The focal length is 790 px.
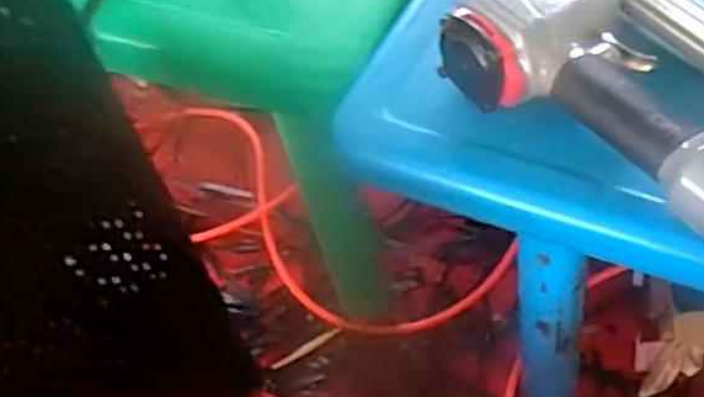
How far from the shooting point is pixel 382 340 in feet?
3.07

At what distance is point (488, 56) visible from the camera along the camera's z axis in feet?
1.39

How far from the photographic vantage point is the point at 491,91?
438 millimetres

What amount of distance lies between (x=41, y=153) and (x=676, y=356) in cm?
65.8

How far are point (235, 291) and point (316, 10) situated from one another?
1.718 ft

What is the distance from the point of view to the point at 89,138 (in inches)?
21.00

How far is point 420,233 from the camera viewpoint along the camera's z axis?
98.5 cm

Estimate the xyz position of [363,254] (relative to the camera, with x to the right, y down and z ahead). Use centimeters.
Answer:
(1.8, 6.1, 89.7)

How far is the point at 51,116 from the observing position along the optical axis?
500 millimetres

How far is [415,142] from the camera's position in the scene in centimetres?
46.9

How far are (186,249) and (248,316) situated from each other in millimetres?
329

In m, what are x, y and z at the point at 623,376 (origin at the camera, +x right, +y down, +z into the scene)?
(0.309, 0.206, 0.866)

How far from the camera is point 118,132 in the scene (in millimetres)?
557

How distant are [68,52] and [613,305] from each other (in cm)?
62.3

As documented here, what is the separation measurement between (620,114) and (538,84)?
0.161ft

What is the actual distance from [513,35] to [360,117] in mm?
108

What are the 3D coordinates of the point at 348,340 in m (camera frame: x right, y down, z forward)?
(0.002, 0.165, 0.955)

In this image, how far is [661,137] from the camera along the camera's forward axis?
39.1cm
